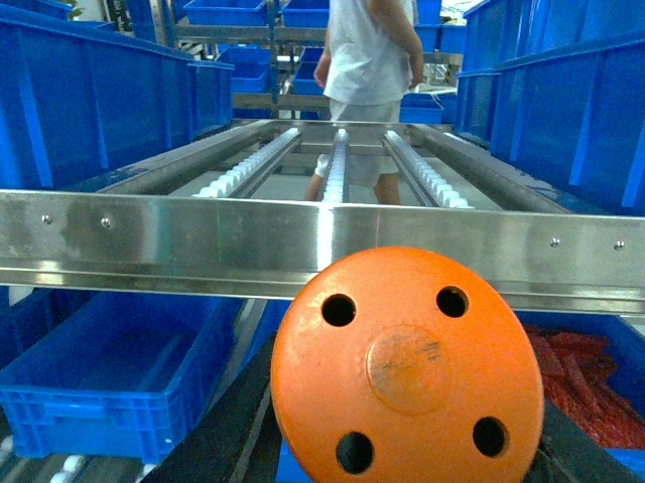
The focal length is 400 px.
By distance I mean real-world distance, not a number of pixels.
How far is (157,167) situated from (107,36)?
15.8cm

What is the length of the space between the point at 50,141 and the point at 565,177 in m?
0.585

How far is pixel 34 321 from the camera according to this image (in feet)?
3.262

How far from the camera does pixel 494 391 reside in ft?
0.217

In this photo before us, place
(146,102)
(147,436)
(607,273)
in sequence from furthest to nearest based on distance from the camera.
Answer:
(147,436) → (146,102) → (607,273)

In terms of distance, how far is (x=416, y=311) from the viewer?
67mm

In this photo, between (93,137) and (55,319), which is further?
(55,319)

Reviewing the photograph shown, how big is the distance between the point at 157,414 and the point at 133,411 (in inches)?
1.55

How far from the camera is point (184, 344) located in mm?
1063

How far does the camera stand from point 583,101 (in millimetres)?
465

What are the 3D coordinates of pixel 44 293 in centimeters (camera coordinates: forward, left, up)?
(101.2, 71.6, -10.7)

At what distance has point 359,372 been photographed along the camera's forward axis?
0.214ft

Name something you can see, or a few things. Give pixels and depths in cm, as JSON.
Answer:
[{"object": "round orange cap", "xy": [407, 366], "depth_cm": 6.5}]

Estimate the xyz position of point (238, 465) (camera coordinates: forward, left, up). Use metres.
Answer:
(0.064, 0.014, -0.034)

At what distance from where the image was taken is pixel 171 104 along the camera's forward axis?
2.315 ft

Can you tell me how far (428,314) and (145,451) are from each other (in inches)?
31.97

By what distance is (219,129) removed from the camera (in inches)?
43.82

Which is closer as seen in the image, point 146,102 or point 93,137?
point 93,137
